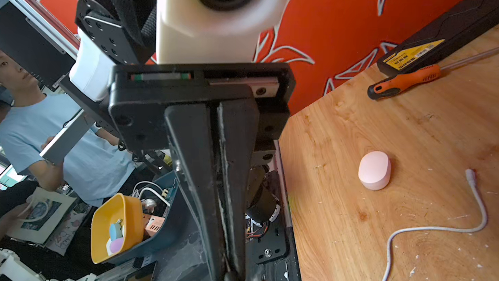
I'm curious how long the headset is. Use meters. A rough figure will do.
Around 0.06 metres.
How distant is the wooden table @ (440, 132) from the black box @ (482, 5)? Use meters. A rough figure will do.
Around 0.26 metres.
I'd like the distance from the camera to the black box. Use meters. A rough figure will do.
Around 0.41 metres.
